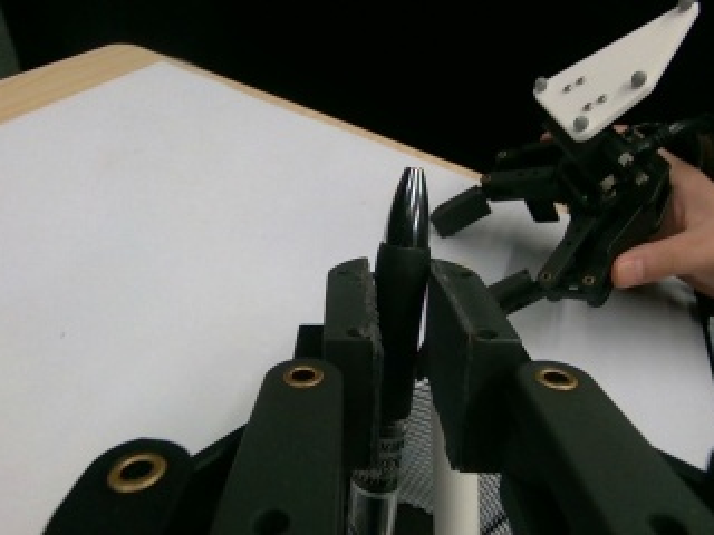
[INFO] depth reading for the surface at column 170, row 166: 0.348m
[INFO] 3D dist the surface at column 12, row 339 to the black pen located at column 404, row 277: 0.217m
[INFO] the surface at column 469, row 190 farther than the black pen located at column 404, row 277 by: 0.230m
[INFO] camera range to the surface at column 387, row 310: 0.104m
